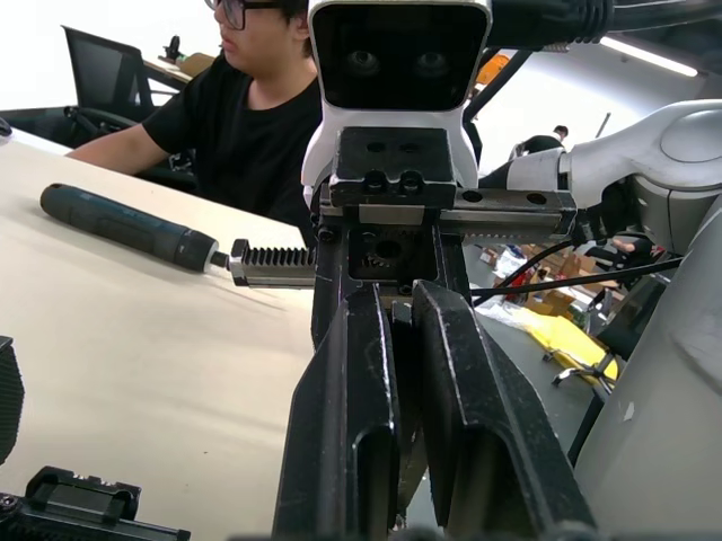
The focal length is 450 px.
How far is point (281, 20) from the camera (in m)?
0.809
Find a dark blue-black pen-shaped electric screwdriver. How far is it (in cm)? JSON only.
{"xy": [123, 225], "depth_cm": 44.0}
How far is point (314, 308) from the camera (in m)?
0.125
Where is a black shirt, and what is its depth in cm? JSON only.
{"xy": [243, 125], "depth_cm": 88.6}
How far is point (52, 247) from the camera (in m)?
0.397
